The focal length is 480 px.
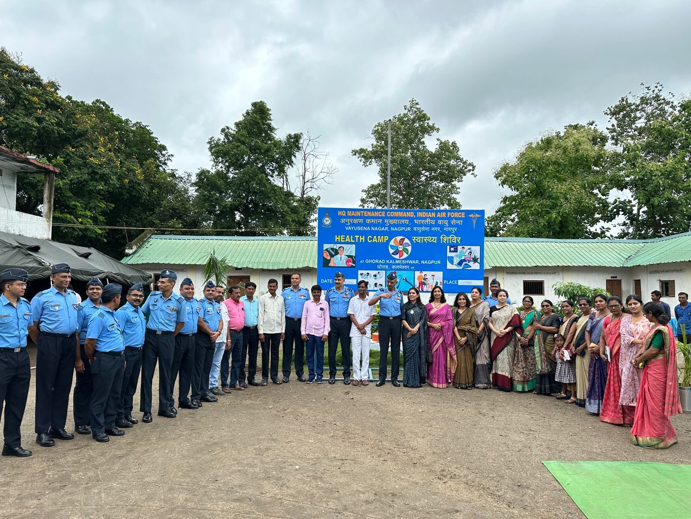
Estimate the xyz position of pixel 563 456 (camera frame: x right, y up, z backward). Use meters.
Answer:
(2.00, -1.81, -4.37)

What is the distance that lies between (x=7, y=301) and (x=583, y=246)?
1946 centimetres

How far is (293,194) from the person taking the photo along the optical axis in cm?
2538

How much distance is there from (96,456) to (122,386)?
799mm

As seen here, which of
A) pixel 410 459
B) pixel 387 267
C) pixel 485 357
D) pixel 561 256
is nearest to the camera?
pixel 410 459

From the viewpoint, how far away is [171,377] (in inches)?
215

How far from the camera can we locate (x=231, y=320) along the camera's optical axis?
680 centimetres

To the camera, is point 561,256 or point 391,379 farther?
point 561,256

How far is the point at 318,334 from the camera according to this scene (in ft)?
24.6

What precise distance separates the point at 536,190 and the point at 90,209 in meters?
20.3

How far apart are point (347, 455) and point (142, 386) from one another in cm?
248

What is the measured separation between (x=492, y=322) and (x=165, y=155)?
86.2ft

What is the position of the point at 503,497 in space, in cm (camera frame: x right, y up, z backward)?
(116, -174, -350)

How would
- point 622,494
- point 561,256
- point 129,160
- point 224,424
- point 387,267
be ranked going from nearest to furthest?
point 622,494, point 224,424, point 387,267, point 561,256, point 129,160

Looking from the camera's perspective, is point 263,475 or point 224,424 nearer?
point 263,475

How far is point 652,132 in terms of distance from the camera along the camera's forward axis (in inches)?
866

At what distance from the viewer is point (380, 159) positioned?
2553 cm

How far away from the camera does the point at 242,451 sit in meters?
4.32

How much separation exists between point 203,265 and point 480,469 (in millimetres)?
15326

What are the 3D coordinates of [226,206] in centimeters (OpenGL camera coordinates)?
(-569, 251, -2280)

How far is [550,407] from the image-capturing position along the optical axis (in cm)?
627

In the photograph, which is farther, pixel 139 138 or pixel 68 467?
pixel 139 138

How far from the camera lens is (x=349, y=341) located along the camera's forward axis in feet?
25.4
